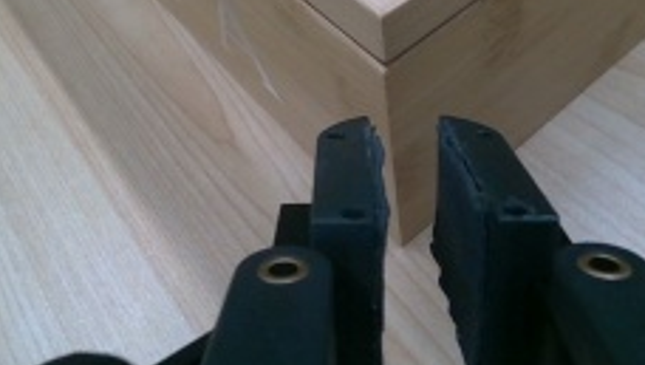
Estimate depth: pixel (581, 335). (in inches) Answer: Estimated at 2.5 inches.
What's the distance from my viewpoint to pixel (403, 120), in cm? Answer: 11.9 centimetres, roughly.
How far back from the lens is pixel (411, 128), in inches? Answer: 4.9 inches, roughly.
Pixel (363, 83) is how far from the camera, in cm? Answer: Roughly 11.3 centimetres.
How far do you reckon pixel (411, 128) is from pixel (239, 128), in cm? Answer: I get 8.2 centimetres.
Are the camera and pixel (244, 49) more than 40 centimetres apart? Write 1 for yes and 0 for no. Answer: 0
